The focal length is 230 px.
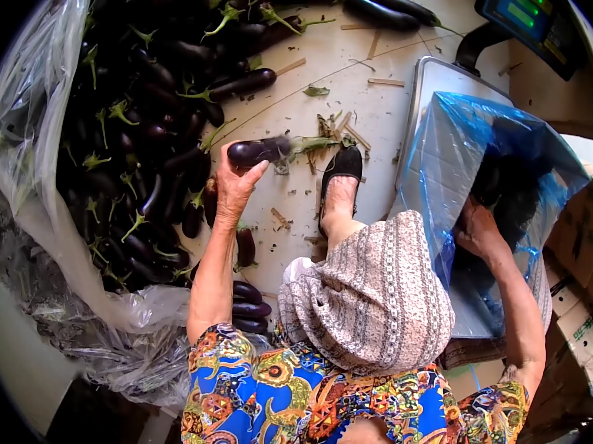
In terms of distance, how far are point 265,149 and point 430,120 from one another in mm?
268

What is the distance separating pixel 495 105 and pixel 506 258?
0.715 ft

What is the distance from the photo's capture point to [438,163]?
26.0cm

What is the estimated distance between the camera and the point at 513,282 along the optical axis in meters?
0.20

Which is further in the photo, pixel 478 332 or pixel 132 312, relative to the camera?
pixel 132 312

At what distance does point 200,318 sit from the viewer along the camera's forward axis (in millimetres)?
340

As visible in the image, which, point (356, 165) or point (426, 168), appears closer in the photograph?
point (426, 168)

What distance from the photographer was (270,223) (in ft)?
2.11

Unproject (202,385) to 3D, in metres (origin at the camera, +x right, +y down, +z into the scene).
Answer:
(-0.113, 0.190, 0.198)

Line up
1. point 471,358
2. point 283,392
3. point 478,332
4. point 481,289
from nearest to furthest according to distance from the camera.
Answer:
point 283,392, point 478,332, point 471,358, point 481,289

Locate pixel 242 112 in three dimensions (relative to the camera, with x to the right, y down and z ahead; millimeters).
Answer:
(-142, -282, 526)

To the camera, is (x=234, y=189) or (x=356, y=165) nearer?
(x=234, y=189)

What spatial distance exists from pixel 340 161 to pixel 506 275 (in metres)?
0.42

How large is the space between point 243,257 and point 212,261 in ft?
1.01

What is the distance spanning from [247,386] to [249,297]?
1.803 ft

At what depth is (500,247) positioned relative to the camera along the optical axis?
0.23 meters

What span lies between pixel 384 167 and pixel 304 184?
20.9 centimetres

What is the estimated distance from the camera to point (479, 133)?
209 millimetres

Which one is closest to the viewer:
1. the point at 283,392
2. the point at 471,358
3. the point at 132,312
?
the point at 283,392

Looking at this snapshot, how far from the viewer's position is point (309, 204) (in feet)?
1.98

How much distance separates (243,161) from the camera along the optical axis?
368 mm

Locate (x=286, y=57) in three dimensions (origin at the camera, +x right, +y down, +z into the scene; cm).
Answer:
(-2.9, -40.3, 44.8)

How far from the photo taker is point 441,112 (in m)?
0.24
